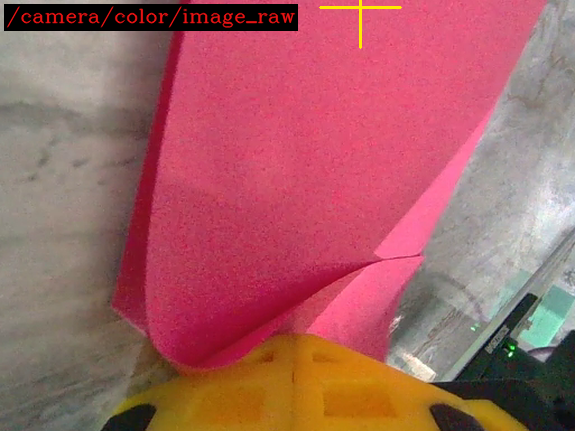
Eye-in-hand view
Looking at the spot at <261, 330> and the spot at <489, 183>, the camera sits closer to the spot at <261, 330>.
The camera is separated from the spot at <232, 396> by 70 mm.
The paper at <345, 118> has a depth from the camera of 72 mm.
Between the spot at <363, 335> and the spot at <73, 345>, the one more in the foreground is the spot at <73, 345>.
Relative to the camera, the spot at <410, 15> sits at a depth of 71 mm.
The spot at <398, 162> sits 94 mm from the camera.
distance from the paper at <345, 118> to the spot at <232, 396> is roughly 48 mm
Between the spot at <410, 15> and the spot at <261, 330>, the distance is 61 mm.
